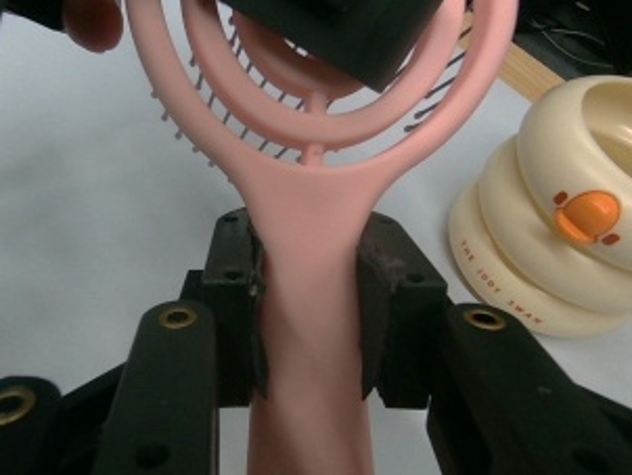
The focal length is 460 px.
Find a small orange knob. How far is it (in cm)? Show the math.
Pixel: (587, 216)
Edges: (574, 196), (602, 233)
Size in pixels = sqrt((602 - 574)**2 + (233 - 196)**2) = 46 px
Actual size ~ 1.7 cm
Distance from the camera = focal length * actual size / size in pixels = 460 * 1.7 / 46 = 17.0 cm
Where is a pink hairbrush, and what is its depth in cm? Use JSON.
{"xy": [310, 197], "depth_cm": 7.6}
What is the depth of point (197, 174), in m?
0.263
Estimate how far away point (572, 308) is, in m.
0.212
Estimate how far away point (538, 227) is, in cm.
19.6
